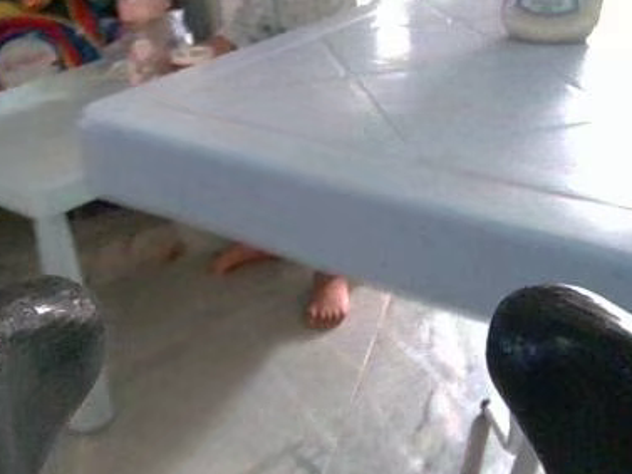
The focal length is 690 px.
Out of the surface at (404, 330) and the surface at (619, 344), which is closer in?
The surface at (619, 344) is closer to the camera.
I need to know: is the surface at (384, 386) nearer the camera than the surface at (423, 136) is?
No
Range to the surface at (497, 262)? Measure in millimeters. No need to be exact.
Its depth is about 248 millimetres.
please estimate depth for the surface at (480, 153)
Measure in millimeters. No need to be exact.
Around 296 millimetres.
